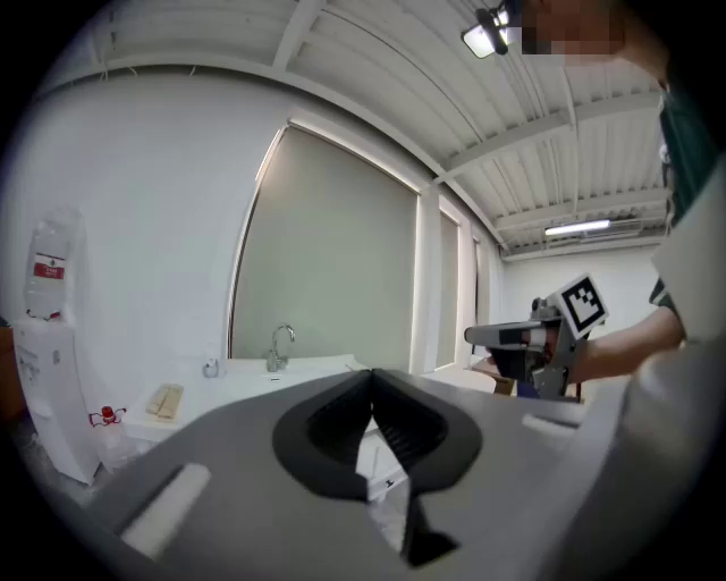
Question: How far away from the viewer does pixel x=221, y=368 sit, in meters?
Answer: Measured from the camera, pixel x=221, y=368 is 0.60 meters away.

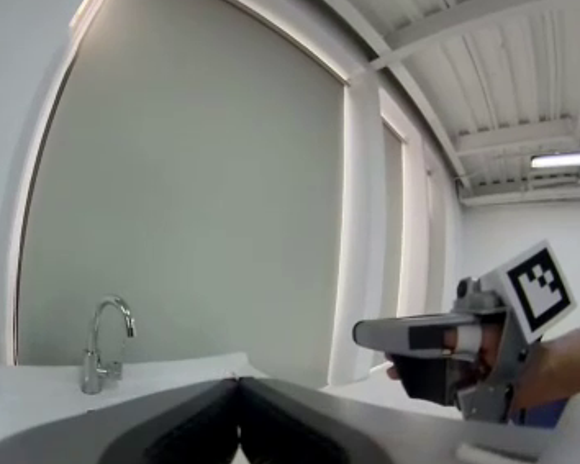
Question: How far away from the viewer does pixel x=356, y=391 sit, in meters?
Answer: Measured from the camera, pixel x=356, y=391 is 1.20 meters away.

